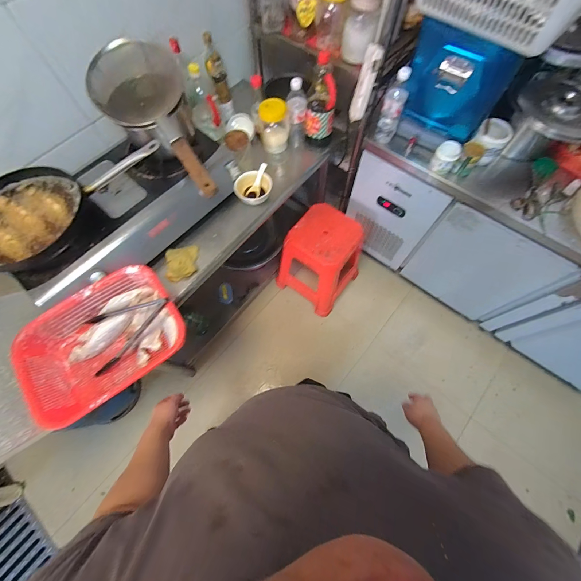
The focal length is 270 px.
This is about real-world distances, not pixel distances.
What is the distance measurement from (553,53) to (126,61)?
4.209ft

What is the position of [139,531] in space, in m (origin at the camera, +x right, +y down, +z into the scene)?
(-0.131, 0.209, 0.237)

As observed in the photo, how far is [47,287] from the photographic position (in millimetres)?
735

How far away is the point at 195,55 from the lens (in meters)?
1.042

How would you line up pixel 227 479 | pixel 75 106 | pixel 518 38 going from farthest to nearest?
pixel 75 106 > pixel 518 38 > pixel 227 479

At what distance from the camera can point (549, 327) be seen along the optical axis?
1.165 metres

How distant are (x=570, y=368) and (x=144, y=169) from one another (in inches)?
77.98

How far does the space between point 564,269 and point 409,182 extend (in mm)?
579

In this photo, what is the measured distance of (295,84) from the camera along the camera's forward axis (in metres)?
0.883

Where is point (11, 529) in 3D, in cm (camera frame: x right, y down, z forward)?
(-124.7, 106.8, 122.6)

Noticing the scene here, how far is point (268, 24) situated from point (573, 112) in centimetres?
104.7

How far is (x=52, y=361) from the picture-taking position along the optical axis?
772 mm

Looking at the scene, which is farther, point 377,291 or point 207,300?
point 377,291

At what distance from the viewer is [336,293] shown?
1469mm

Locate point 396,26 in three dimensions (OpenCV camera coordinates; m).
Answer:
(0.308, -0.765, 0.795)

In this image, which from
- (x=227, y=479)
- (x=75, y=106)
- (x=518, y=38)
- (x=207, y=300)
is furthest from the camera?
(x=207, y=300)

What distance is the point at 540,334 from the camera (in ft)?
4.058

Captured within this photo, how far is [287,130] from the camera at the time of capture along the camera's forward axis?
3.311ft

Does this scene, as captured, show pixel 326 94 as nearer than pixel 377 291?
Yes

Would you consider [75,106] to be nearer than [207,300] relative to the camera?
Yes

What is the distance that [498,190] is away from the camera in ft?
3.535

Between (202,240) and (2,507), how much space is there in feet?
5.165

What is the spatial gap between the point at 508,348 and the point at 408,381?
0.536m
